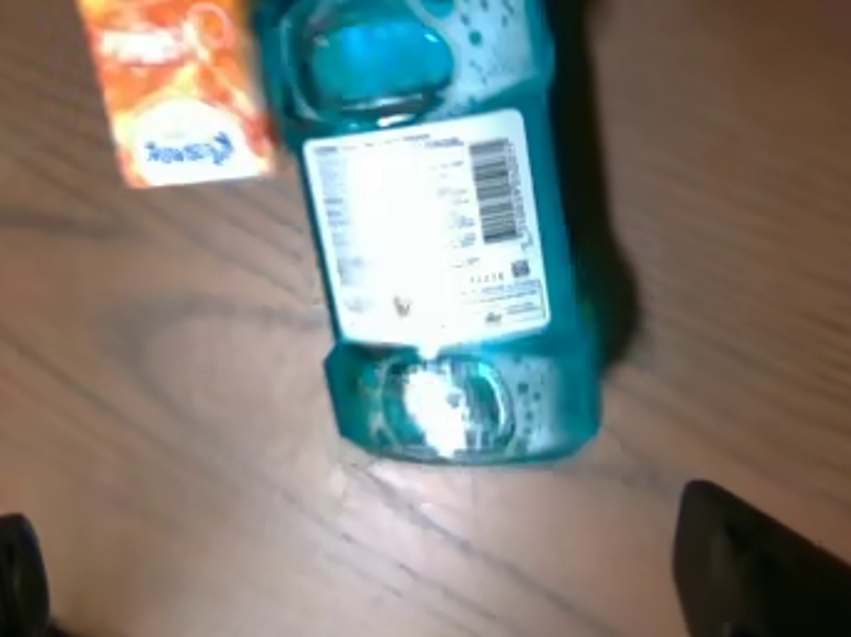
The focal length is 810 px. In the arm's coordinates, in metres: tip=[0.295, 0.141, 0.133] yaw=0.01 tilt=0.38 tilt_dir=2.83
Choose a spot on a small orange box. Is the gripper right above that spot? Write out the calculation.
Small orange box: at (164, 38)
Where the gripper would land: (502, 283)
Gap right in the picture ~ -0.093 m
Gap up in the picture ~ 0.055 m
Picture right, in the arm's axes = (cos(yaw), sin(yaw)) = (cos(0.01), sin(0.01)) = (1.000, 0.010)
Picture up, in the arm's axes = (-sin(yaw), cos(yaw)) = (-0.010, 1.000)
Move = gap right * picture right + gap up * picture up = -0.093 * (1.000, 0.010) + 0.055 * (-0.010, 1.000) = (-0.094, 0.054) m
Goal = tip + move = (0.295, 0.141) + (-0.094, 0.054) = (0.201, 0.195) m
Distance to move = sqrt((-0.094)**2 + 0.054**2) = 0.108 m
Lined up (within 0.02 m)? 0.108 >= 0.02, so no
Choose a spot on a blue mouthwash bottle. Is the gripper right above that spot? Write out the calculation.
Blue mouthwash bottle: at (430, 229)
Where the gripper would land: (502, 283)
Gap right in the picture ~ -0.018 m
Gap up in the picture ~ 0.012 m
Picture right, in the arm's axes = (cos(yaw), sin(yaw)) = (cos(0.01), sin(0.01)) = (1.000, 0.010)
Picture up, in the arm's axes = (-sin(yaw), cos(yaw)) = (-0.010, 1.000)
Move = gap right * picture right + gap up * picture up = -0.018 * (1.000, 0.010) + 0.012 * (-0.010, 1.000) = (-0.018, 0.012) m
Goal = tip + move = (0.295, 0.141) + (-0.018, 0.012) = (0.277, 0.153) m
Distance to move = sqrt((-0.018)**2 + 0.012**2) = 0.022 m
Lined up (within 0.02 m)? 0.022 >= 0.02, so no
